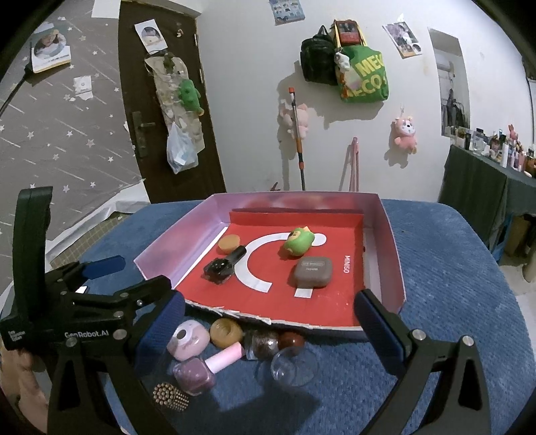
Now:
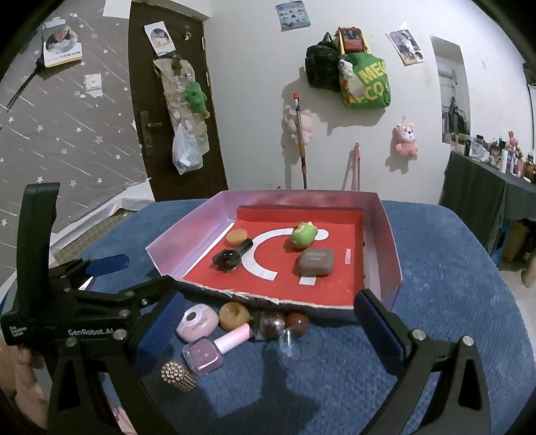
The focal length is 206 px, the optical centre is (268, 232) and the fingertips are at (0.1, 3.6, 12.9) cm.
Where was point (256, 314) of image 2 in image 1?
[249, 332]
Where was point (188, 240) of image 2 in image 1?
[181, 246]
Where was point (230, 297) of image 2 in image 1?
[221, 315]
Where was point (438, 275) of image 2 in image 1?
[443, 283]
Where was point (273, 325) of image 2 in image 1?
[265, 345]
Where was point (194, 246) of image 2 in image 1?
[186, 253]
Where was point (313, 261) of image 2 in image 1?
[309, 272]
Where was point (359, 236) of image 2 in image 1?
[359, 240]
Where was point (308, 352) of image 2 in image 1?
[303, 372]
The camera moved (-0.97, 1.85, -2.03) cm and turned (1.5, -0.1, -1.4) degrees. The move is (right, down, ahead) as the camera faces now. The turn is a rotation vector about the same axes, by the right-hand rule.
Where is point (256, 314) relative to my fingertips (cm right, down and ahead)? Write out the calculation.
In image 1: (249, 332)
Lens distortion: too large to triangulate
Depth by eye ≈ 20.4 cm
Right of the camera ≈ -1.2 cm
Down from the camera ≈ 8.6 cm
From the fingertips = (right, down, depth) − fingertips = (-1.2, 8.6, 20.4) − (0.1, 3.6, 12.9) = (-1.3, 5.0, 7.5) cm
Between the fingers? no
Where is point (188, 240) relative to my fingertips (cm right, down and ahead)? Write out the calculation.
In image 1: (181, 246)
Lens distortion: too large to triangulate
Depth by eye ≈ 34.6 cm
Right of the camera ≈ -14.2 cm
Down from the camera ≈ 1.4 cm
From the fingertips = (right, down, depth) − fingertips = (-14.2, 1.4, 34.6) − (0.1, 3.6, 12.9) = (-14.3, -2.2, 21.7) cm
Between the fingers? no
